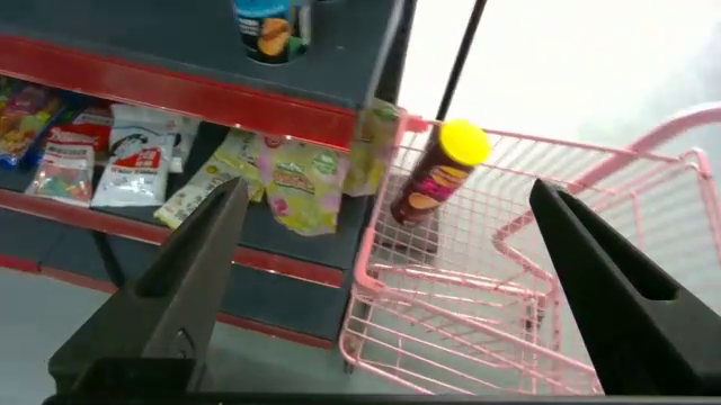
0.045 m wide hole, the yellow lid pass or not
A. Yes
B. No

B. No

